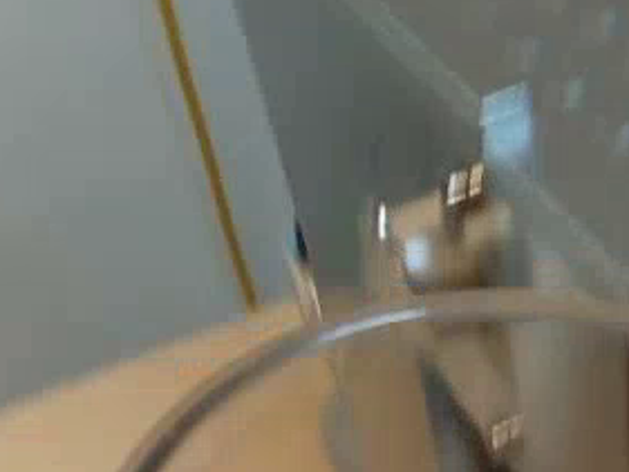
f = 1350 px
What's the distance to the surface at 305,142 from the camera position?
40.0 cm
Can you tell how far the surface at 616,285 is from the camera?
20.9 cm
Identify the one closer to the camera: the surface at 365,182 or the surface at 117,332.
The surface at 365,182
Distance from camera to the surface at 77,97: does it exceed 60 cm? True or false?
True
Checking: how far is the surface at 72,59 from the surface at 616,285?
89.0 cm
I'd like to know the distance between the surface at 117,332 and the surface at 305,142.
82.7 cm
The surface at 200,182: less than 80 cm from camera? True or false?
False
